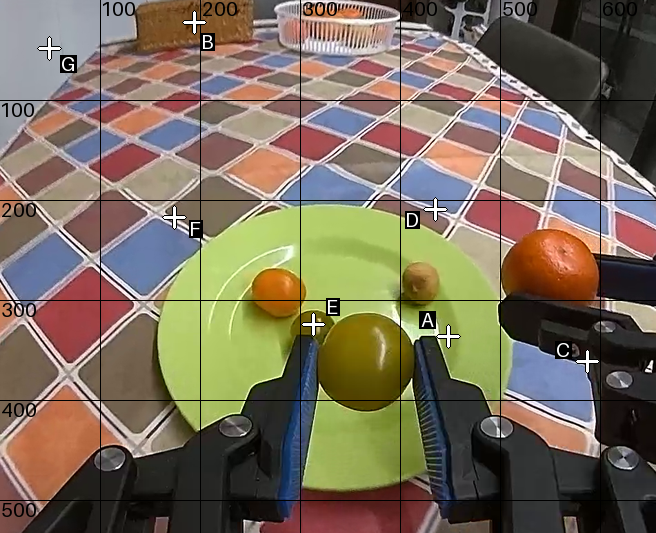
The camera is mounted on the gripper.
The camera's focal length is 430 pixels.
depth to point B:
72.2 cm
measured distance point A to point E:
8.7 cm
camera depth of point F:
34.7 cm
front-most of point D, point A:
point A
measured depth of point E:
24.0 cm
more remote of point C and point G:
point G
